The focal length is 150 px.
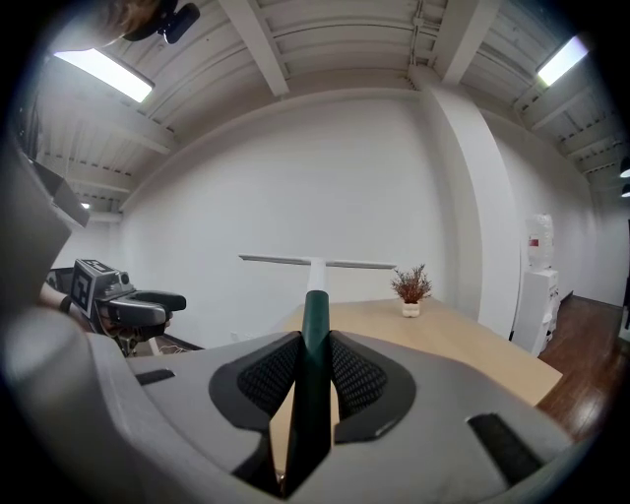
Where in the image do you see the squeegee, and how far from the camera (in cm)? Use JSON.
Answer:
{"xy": [315, 295], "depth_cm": 12.5}

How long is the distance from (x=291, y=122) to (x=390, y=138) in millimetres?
881

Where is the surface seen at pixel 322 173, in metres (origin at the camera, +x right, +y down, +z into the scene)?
(0.051, -0.609, 1.083)

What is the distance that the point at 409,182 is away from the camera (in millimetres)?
973

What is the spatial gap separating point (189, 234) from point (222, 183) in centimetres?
66.4

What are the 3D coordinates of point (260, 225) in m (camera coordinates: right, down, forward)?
(-0.455, -0.210, 1.167)

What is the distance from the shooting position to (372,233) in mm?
1042

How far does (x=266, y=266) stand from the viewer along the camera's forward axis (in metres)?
1.17

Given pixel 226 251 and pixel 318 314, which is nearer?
pixel 318 314

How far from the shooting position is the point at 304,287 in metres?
1.12

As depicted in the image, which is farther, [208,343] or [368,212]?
[208,343]

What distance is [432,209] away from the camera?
37.16 inches

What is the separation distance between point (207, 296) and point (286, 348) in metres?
1.67

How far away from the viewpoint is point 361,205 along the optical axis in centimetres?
104.7

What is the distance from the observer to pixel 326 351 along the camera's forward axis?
0.10 m

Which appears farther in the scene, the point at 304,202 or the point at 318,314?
the point at 304,202

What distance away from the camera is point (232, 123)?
119.2 centimetres

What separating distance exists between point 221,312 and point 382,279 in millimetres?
1494
